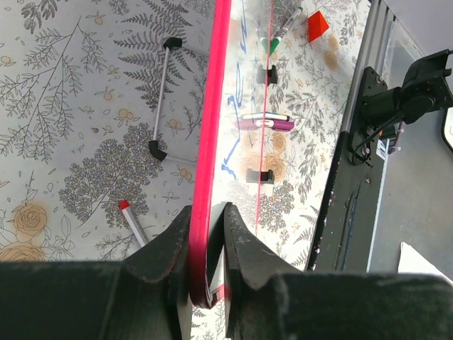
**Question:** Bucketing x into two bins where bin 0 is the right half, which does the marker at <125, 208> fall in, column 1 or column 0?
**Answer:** column 1

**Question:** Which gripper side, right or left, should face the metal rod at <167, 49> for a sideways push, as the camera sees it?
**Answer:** left

